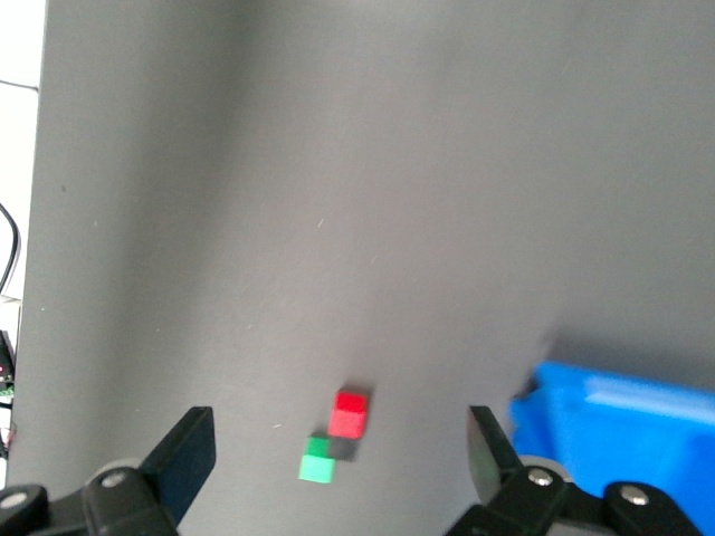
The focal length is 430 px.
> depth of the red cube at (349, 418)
49.3 cm, roughly.
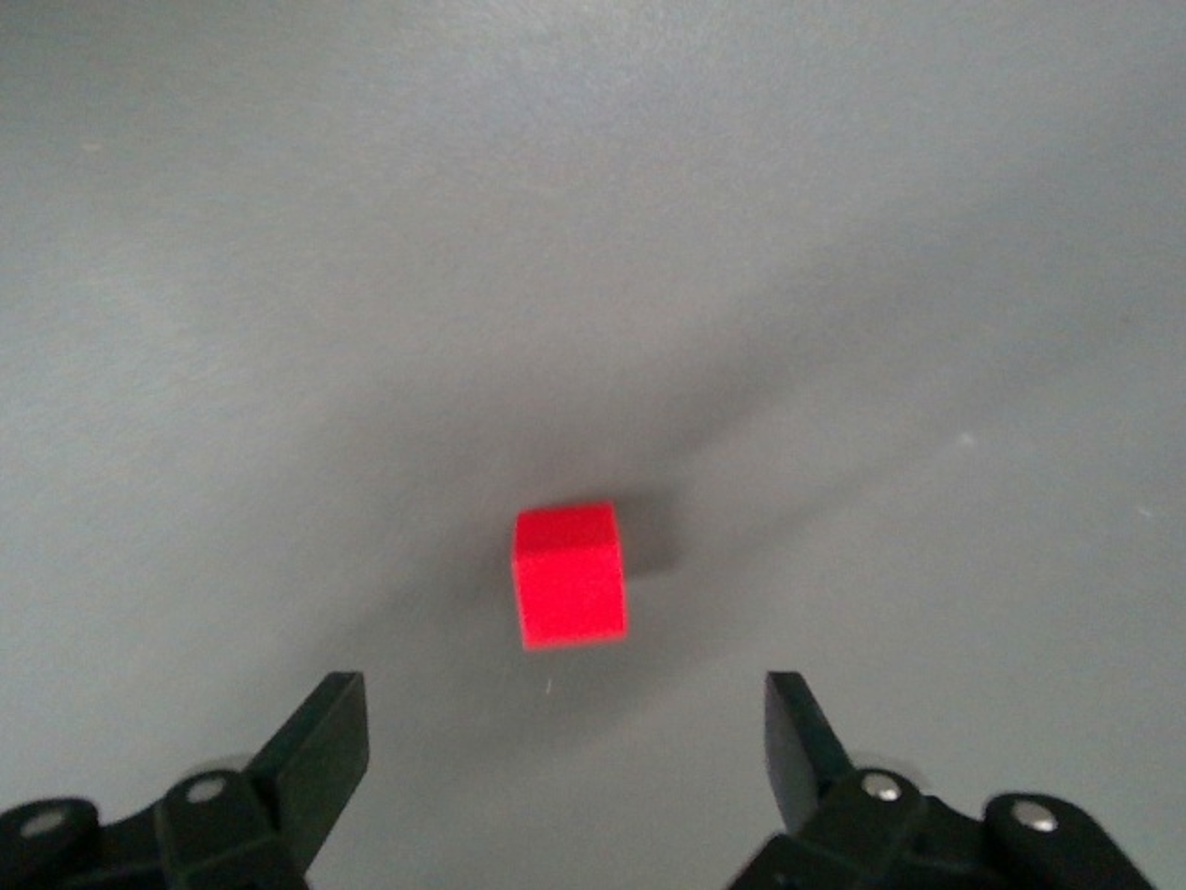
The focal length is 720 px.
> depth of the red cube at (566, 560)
22.0 cm, roughly.
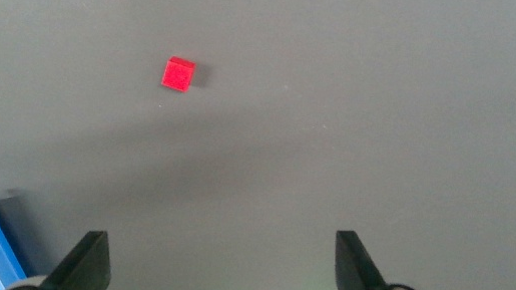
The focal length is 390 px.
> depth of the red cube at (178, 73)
54.4 cm, roughly.
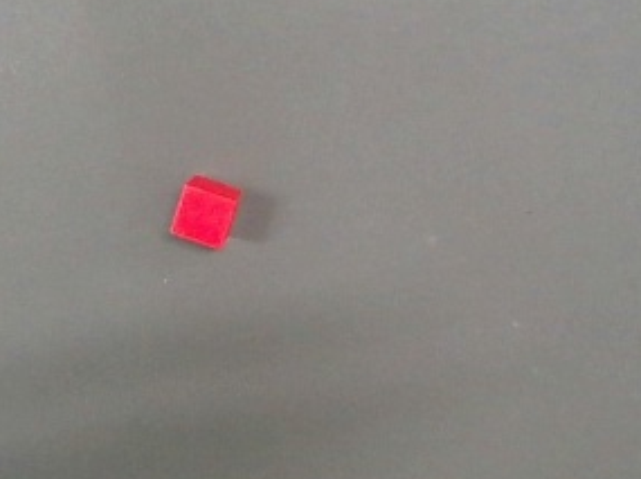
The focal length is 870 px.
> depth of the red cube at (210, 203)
58.6 cm, roughly.
